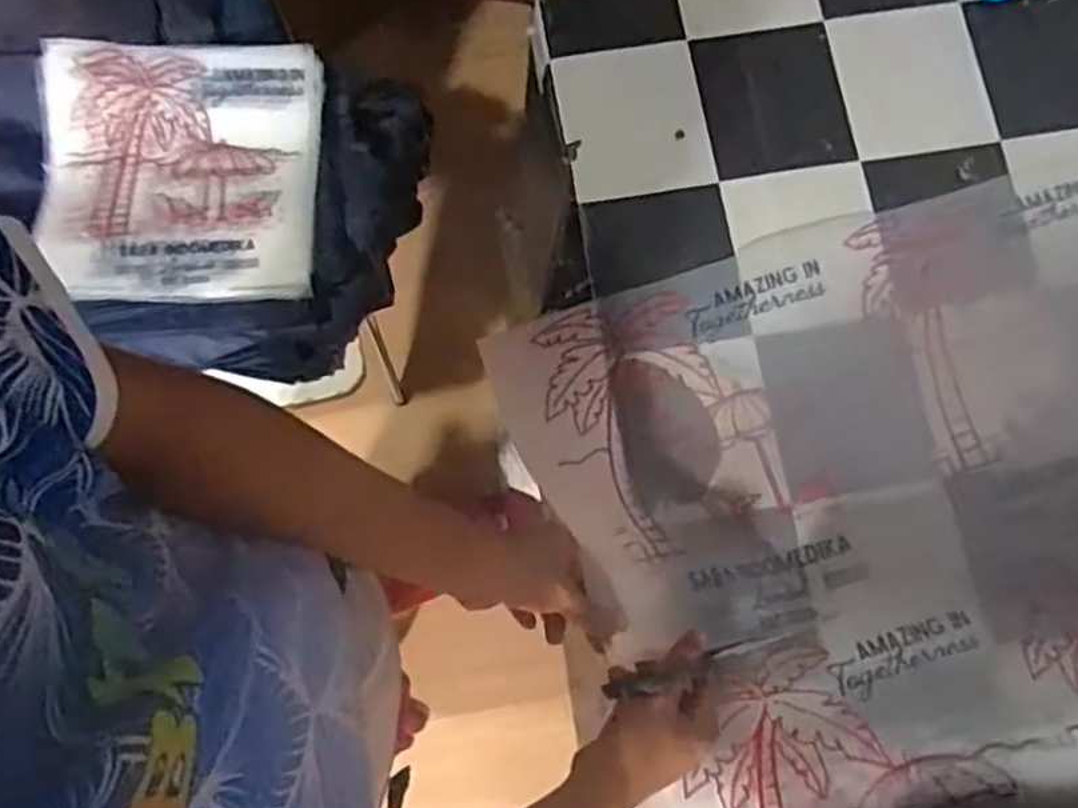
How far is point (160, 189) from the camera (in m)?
0.972
